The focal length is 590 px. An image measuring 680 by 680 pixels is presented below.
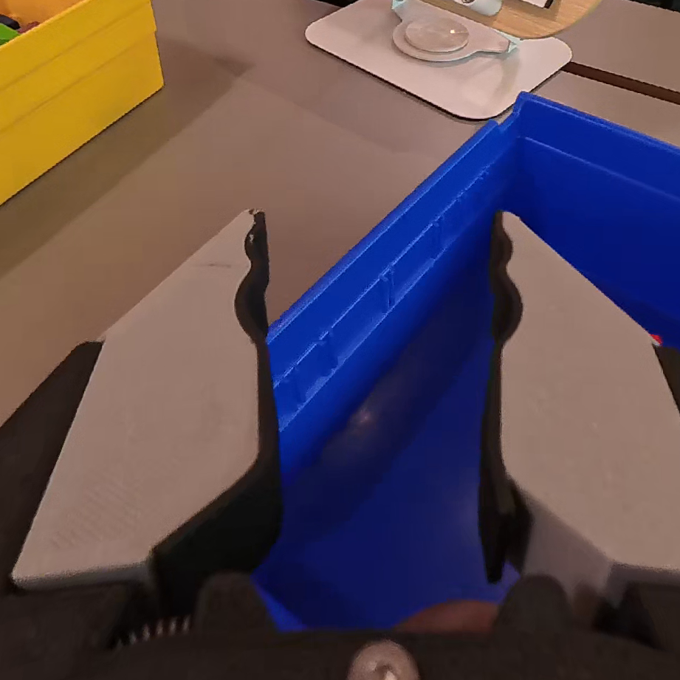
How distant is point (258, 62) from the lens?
53.6 centimetres

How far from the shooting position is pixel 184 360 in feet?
0.299

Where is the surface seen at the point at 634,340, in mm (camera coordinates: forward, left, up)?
(91, -47, 1)

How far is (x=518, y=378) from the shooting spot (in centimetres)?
8.5

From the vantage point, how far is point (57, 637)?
0.062 metres

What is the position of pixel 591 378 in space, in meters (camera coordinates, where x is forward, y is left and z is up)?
(0.085, -0.037, -0.005)

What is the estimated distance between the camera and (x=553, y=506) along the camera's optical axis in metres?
0.069

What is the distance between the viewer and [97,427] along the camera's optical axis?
0.269 ft

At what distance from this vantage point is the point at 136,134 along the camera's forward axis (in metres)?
0.478

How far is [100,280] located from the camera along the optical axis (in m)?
0.393

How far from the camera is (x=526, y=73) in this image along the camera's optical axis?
50.5 centimetres
